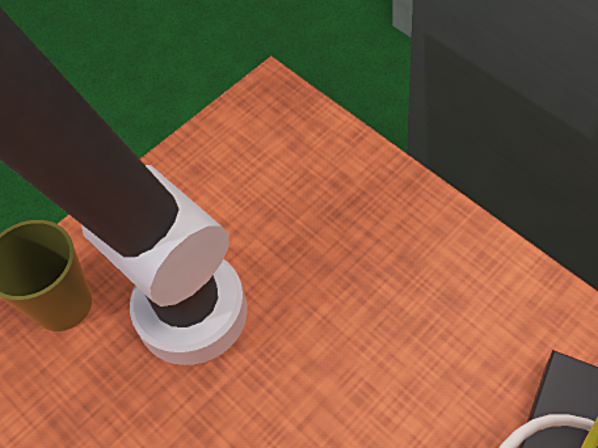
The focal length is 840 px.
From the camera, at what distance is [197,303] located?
639 millimetres

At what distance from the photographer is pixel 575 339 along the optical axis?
0.664m

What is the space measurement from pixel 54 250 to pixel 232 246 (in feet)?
0.473

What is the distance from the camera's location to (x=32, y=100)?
0.397 metres

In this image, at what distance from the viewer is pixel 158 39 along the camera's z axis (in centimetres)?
214.4

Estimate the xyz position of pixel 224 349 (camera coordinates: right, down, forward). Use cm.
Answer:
(-5.8, 10.0, 68.0)

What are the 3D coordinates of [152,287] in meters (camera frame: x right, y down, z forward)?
(-0.094, 0.041, 0.555)

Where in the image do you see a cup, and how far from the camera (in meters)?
[34,269], 0.706 meters

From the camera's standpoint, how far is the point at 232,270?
687 millimetres

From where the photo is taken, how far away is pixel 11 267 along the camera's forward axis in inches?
26.94

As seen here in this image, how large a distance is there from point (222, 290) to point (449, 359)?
7.44 inches

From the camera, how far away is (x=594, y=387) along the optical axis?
1.993 ft

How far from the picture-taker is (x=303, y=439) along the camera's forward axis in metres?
0.645
